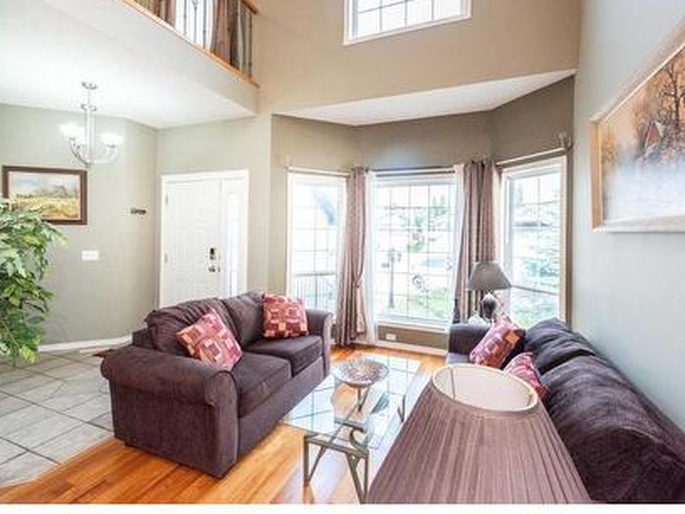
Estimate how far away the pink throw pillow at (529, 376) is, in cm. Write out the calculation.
Opposite edges: (506, 363), (546, 395)
Actual size ≈ 23.3 cm
Apparent size = √((546 - 506)² + (395 - 363)²) = 51 px
Focal length ≈ 340 px
Distance = focal length · actual size / apparent size = 340 · 23.3 / 51 = 155.3 cm
